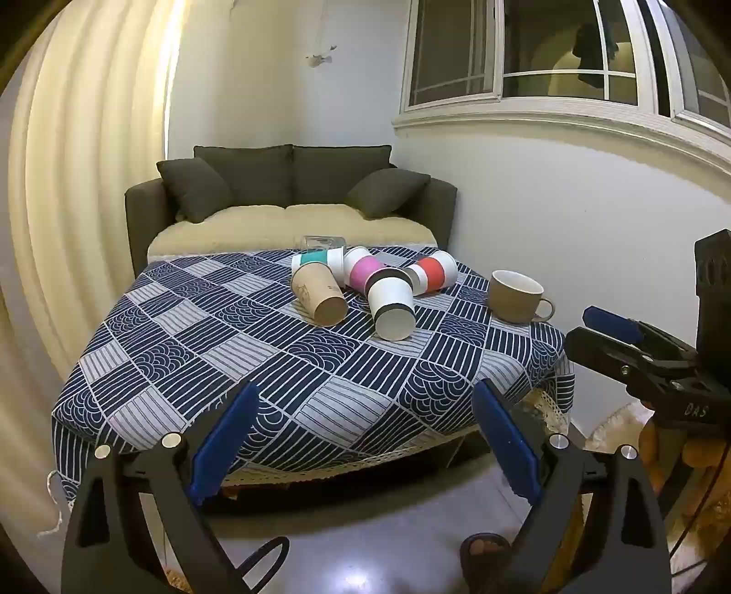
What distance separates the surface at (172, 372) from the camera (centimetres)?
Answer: 26.7 cm
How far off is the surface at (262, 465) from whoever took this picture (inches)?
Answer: 9.9 in
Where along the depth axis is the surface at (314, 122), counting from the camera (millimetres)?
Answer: 1334 mm
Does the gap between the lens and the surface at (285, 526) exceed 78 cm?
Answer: no
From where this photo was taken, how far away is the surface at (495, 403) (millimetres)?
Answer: 87 mm
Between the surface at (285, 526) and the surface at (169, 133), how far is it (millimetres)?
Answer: 1845 mm
